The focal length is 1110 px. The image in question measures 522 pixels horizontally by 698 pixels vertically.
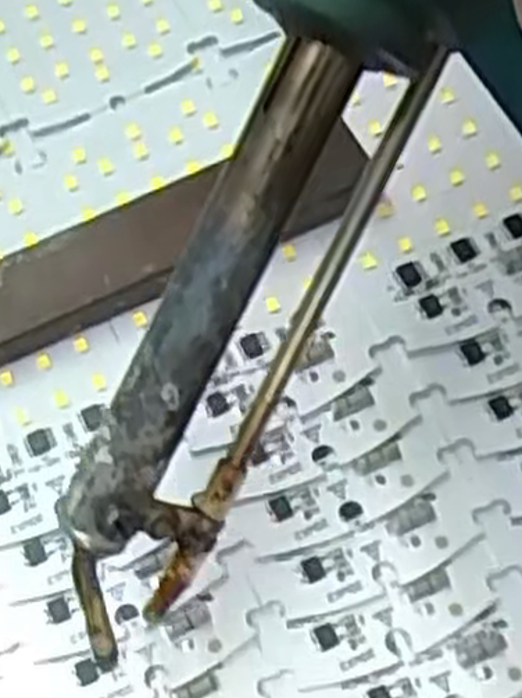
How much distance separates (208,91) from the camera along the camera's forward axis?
27.2 cm

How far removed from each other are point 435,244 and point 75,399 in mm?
85

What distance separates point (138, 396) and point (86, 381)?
67 mm

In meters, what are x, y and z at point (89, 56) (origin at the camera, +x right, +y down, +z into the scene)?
(-0.042, -0.071, 0.275)

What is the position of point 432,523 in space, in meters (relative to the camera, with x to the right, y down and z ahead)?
(0.034, 0.036, 0.230)

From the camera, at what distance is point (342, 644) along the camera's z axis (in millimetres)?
222

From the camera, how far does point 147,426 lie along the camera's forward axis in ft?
0.571

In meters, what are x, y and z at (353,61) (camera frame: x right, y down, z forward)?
(0.013, -0.041, 0.168)

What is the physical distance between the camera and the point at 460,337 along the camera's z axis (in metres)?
0.243

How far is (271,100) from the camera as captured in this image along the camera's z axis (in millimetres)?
168

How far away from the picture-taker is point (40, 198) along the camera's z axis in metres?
0.258

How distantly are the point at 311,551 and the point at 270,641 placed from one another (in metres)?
0.020

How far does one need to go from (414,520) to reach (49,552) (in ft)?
0.245

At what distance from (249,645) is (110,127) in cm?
12.6

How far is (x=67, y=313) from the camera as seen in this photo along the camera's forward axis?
0.234 meters

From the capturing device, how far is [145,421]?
174 millimetres

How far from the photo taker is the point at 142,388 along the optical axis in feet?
0.570

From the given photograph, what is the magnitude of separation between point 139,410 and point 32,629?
71 mm
